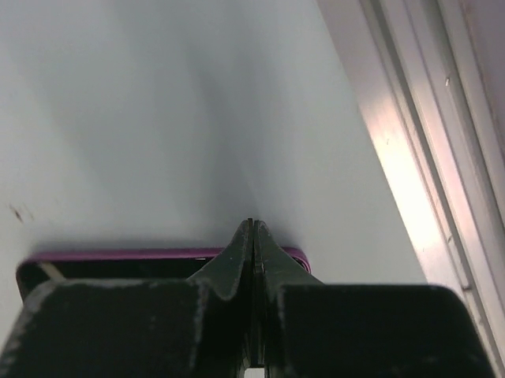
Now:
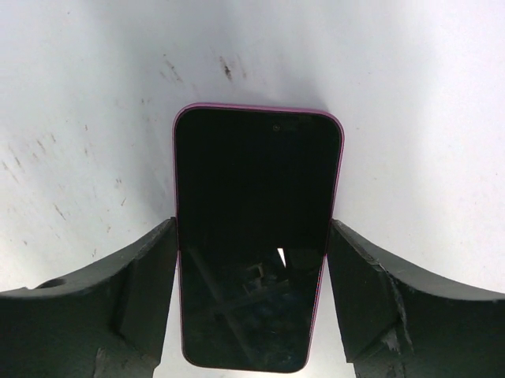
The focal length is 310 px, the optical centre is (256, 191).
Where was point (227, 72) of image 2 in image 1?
[18, 216]
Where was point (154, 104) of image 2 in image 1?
out of view
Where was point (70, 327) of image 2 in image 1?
on the gripper
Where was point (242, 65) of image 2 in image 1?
[27, 212]
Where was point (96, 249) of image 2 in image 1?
out of view
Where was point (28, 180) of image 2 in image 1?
out of view
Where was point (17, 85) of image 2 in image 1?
out of view
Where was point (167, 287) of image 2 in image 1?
on the gripper
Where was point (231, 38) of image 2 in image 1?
[13, 193]
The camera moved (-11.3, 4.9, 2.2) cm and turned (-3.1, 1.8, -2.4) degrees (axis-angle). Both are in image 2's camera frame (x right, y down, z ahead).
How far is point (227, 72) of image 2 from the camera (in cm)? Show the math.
Match in image 1: (18, 216)
Lens distortion: small
Corrected for the turn = (18, 216) rotated by (3.1, -1.8, 2.4) degrees = (2, 189)
Parallax in x = 2 - 227 = -225 px
Pixels from centre = 2 - 256 = -254 px
Depth = (focal length × move right - pixels from centre × move ahead) / parallax = (310 × (-11.3) - (-254) × 2.2) / (-225) = (-3503 - (-558.8)) / (-225) = -2944.2 / (-225) = 13.1 cm
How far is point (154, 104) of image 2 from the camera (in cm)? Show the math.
Match in image 1: out of view, so can't triangulate
Estimated depth ≈ 13.2 cm
